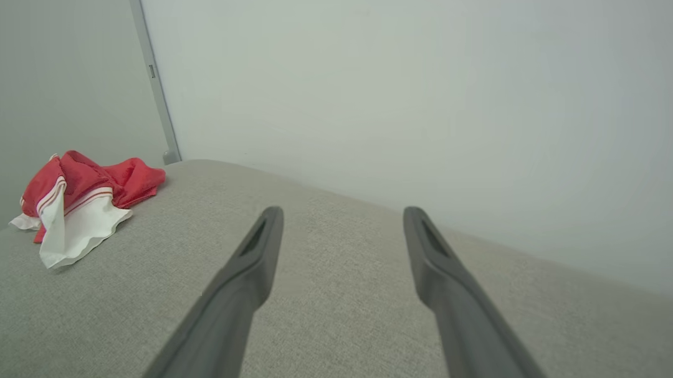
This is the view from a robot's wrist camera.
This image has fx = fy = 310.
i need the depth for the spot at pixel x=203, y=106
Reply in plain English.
In camera coordinates, the spot at pixel x=203, y=106 has a depth of 910 millimetres.
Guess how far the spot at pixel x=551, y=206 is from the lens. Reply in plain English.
The spot at pixel x=551, y=206 is at a depth of 518 millimetres.
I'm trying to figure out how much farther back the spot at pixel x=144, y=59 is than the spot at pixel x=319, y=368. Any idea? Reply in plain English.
Relative to the spot at pixel x=319, y=368, the spot at pixel x=144, y=59 is further back by 673 millimetres.
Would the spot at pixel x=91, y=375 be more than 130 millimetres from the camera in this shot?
yes
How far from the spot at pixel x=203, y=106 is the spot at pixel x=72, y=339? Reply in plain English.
Measured in 3D, the distance from the spot at pixel x=72, y=339 to the spot at pixel x=203, y=106 is 761 millimetres.
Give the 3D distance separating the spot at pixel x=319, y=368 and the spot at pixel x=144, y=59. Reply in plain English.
From the spot at pixel x=319, y=368 to the spot at pixel x=144, y=59 it is 1027 millimetres.
